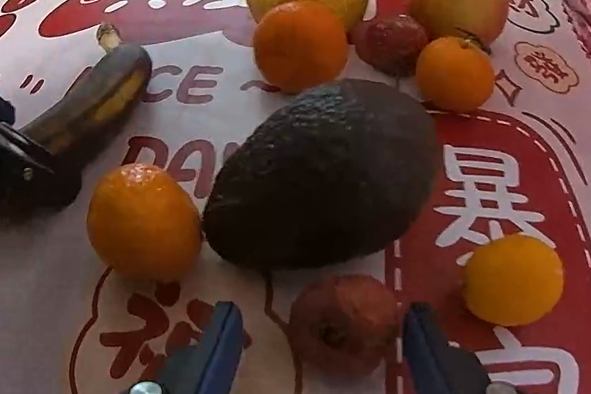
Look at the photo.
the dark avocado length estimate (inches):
3.0
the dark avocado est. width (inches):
2.1
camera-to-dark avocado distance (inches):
4.7
